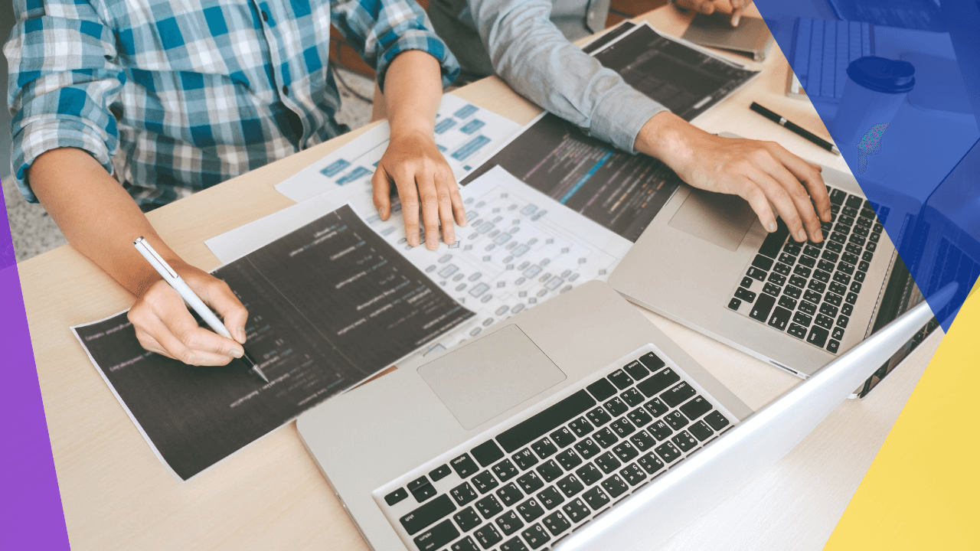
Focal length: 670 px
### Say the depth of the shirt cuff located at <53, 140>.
67.8 cm

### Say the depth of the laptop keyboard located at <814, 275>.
62.6 cm

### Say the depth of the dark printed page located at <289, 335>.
57.6 cm

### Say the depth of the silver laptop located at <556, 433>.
50.0 cm

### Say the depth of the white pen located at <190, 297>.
53.6 cm

